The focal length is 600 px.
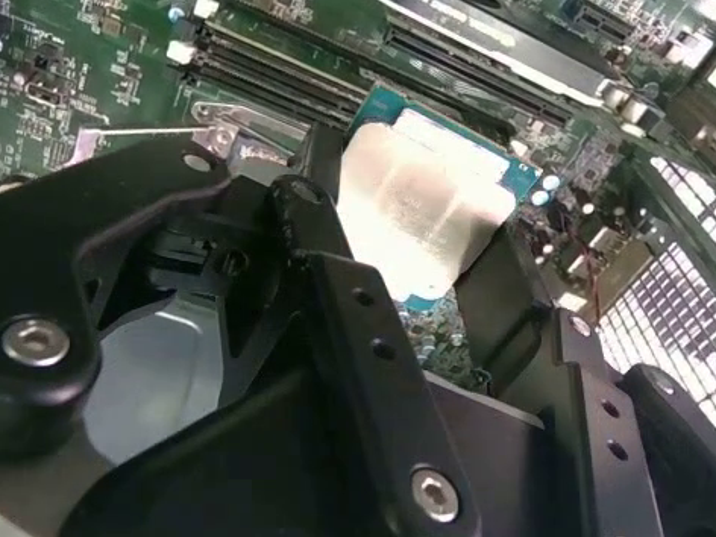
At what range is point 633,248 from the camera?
28.8 centimetres

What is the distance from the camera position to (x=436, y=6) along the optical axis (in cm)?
17.1

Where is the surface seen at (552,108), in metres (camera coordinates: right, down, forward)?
(0.086, -0.070, 0.258)

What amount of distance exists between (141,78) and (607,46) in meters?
0.201

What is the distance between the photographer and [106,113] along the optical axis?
267 millimetres

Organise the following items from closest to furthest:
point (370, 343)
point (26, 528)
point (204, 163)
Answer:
point (26, 528) → point (370, 343) → point (204, 163)

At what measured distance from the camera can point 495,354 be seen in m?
0.131

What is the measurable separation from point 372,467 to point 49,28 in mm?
251

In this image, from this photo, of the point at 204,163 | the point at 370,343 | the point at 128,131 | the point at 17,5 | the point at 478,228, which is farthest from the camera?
the point at 128,131

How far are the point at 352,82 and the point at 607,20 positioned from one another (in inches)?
4.23

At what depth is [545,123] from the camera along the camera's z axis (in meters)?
0.269

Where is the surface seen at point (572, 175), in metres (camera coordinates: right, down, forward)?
(0.105, -0.046, 0.288)

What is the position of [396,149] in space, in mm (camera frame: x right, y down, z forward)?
(9, -27, 133)

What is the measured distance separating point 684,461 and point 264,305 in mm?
75

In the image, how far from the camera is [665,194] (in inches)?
9.99

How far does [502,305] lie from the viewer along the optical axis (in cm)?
13.5

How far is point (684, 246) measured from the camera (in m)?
0.259

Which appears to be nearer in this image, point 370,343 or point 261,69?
point 370,343

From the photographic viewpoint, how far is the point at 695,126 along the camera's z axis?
232 millimetres

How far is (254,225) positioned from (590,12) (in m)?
0.193

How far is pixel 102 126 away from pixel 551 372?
237mm

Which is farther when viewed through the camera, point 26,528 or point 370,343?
point 370,343
